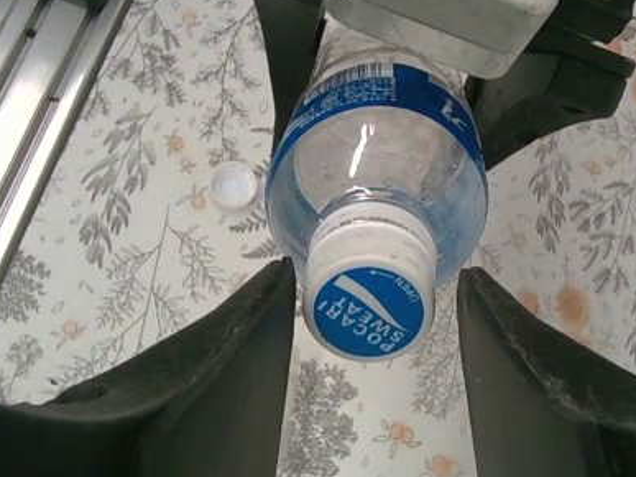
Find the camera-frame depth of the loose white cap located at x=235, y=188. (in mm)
Approx. 439 mm

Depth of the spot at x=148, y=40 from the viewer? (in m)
Approx. 0.451 m

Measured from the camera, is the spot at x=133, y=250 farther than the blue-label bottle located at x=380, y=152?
Yes

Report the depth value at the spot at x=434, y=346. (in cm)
Approx. 44.5 cm

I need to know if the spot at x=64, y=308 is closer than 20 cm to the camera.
No

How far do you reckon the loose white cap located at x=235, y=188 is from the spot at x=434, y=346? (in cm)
Approx. 17.3 cm

